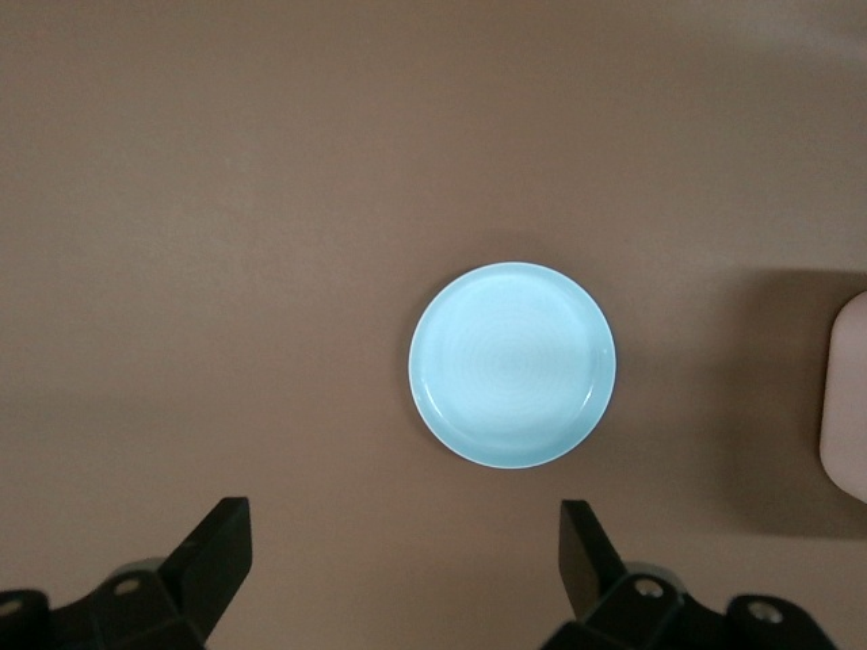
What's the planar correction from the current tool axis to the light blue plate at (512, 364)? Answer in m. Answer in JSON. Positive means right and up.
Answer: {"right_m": 0.079, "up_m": 0.003}
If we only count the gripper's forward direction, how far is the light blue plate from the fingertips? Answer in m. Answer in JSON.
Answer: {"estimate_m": 0.322}
